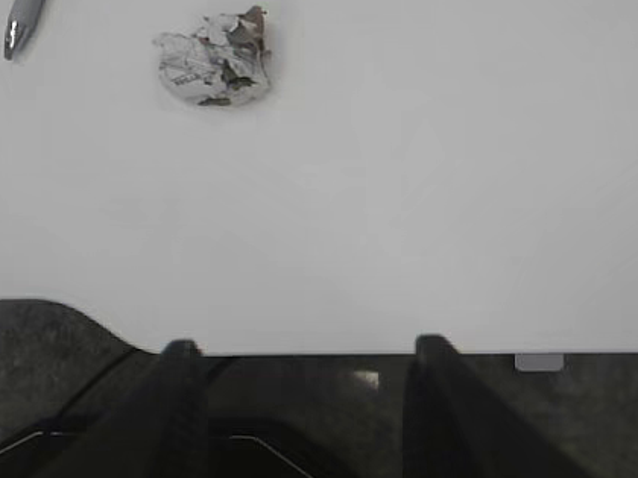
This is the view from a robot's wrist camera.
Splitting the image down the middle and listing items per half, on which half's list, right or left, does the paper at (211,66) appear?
Left
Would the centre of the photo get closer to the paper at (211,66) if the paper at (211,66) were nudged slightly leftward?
No
